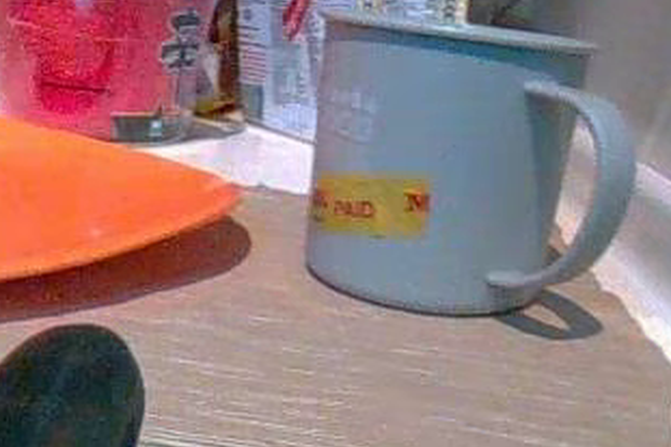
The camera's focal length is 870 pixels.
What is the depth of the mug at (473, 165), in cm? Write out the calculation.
True size ~ 8.1 cm
Edges: (462, 314), (485, 26)
Size in the image = sqrt((485 - 462)**2 + (314 - 26)**2) = 289 px
Distance from the camera = focal length * true size / size in the image = 870 * 8.1 / 289 = 24.4 cm
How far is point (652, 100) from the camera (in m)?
0.358
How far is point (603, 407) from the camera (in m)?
0.212
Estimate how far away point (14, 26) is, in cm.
42.7
